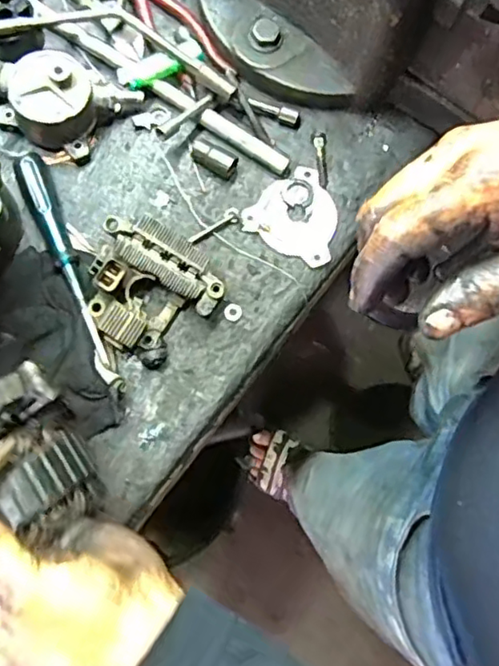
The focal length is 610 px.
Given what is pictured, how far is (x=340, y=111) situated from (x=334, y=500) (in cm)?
40.4

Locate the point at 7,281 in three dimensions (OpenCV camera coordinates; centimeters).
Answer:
(-20.4, -4.7, 50.3)

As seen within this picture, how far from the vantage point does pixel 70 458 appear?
0.402m

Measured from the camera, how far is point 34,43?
20.90 inches

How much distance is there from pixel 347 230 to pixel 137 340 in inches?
8.17

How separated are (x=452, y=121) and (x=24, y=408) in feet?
1.353

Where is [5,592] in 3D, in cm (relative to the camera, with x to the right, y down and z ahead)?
(-11.8, 11.9, 31.3)

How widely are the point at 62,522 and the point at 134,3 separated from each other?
45.5 cm

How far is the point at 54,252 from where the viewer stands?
19.75 inches

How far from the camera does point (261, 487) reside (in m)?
1.285

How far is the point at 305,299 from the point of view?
0.531 metres

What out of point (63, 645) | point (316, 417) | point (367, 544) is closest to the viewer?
point (63, 645)

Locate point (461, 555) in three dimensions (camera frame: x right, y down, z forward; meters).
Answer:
(0.114, 0.115, 0.359)

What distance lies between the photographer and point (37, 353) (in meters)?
0.492

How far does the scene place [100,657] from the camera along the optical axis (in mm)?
325

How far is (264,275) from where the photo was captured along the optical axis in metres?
0.526

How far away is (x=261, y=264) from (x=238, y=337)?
6.6cm

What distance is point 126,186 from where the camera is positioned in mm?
526

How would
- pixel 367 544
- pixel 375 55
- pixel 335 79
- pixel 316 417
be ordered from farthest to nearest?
pixel 316 417 > pixel 367 544 > pixel 335 79 > pixel 375 55

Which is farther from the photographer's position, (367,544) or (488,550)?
(367,544)

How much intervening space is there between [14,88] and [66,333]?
20.8 cm

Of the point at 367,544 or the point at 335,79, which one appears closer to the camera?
the point at 335,79

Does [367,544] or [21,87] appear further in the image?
[367,544]
